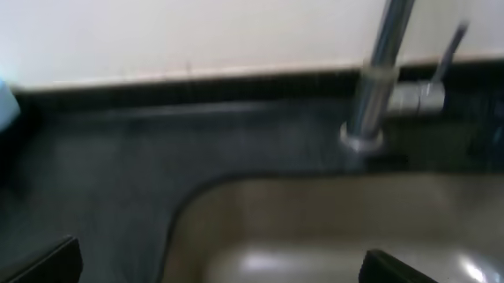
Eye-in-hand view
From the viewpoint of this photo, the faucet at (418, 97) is 30.6cm away.
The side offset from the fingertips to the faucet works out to 20.7cm right.
